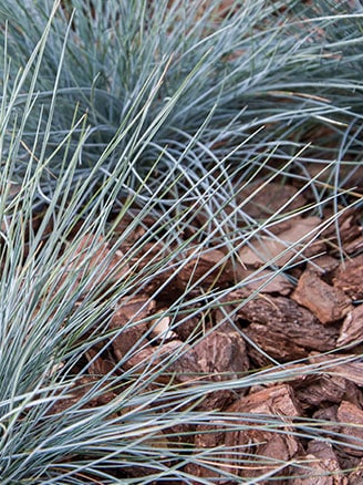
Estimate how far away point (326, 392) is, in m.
1.151
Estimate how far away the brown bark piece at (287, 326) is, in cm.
120.3
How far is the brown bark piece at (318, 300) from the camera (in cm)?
122.2
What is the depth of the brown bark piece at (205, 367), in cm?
116.3
